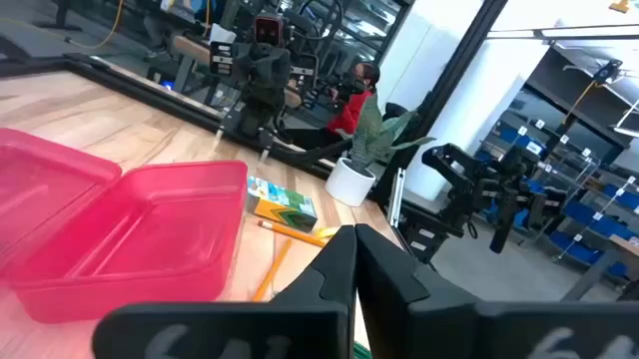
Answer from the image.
Q: Project the fingertip-to-orange pencil at column 281, row 228 vector onto the approach axis: how long is it? Report lengths in metres. Digits only.
A: 0.340
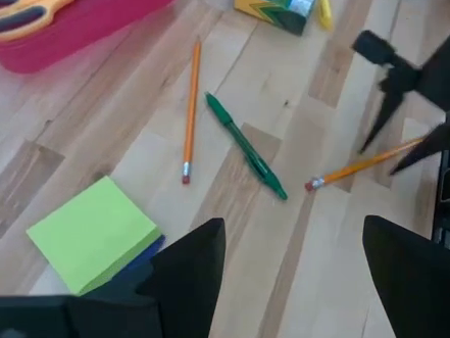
Q: Project the fingertip-to-pen at column 260, row 169 vector onto the approach axis: how long is it? Report lengths in metres. Digits only.
A: 0.222
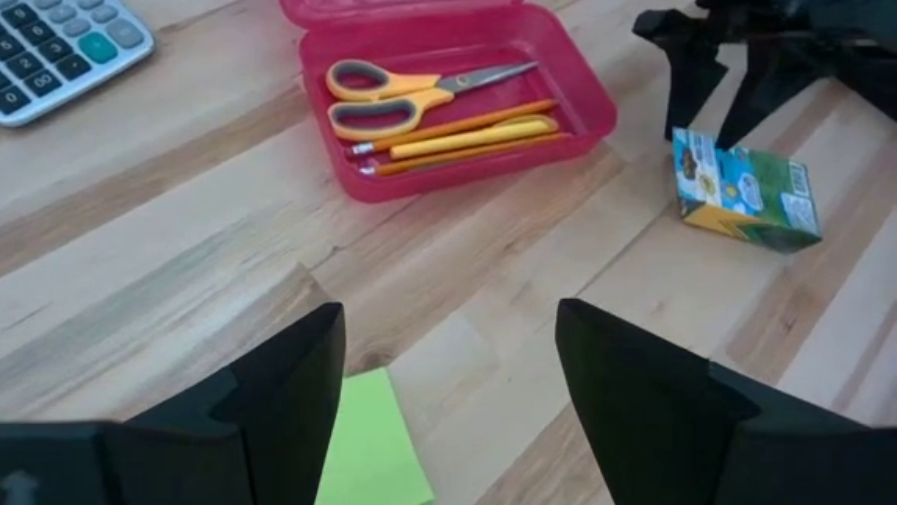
Q: Project the fingertip-to-orange pencil at column 394, row 168 vector onto the approach axis: how long is it? Report lengths in metres. Digits only.
A: 0.262
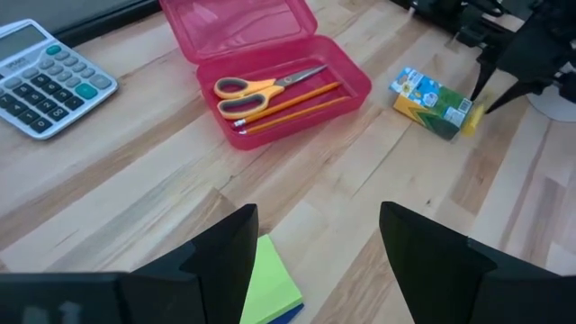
Q: Project the fingertip-to-orange pencil at column 292, row 116 vector onto the approach axis: how long is it? Report lengths in metres. Digits only.
A: 0.304
